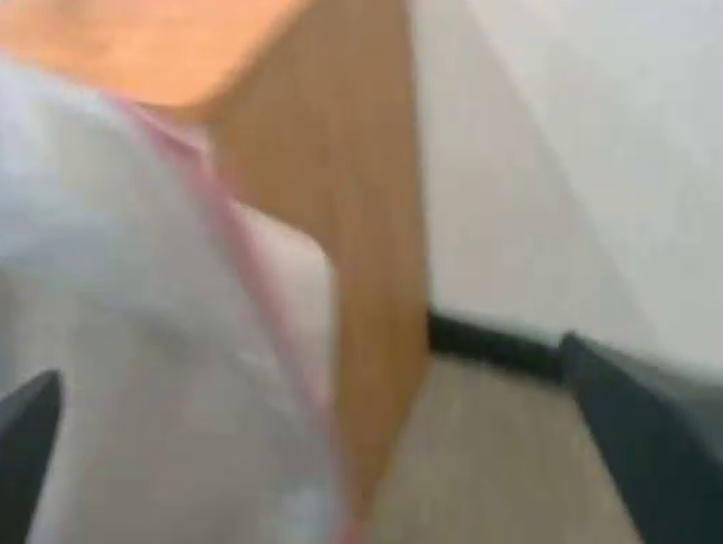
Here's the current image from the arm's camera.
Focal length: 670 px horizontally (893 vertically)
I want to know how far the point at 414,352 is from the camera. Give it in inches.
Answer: roughly 34.7 inches
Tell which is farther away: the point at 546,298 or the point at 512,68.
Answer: the point at 546,298
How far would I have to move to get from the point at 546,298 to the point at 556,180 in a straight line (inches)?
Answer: roughly 5.1 inches
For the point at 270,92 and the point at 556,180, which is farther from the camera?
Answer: the point at 556,180
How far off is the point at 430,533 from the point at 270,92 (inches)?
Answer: roughly 16.8 inches
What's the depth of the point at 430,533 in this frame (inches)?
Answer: roughly 30.1 inches
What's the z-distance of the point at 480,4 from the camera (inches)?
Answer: roughly 28.0 inches
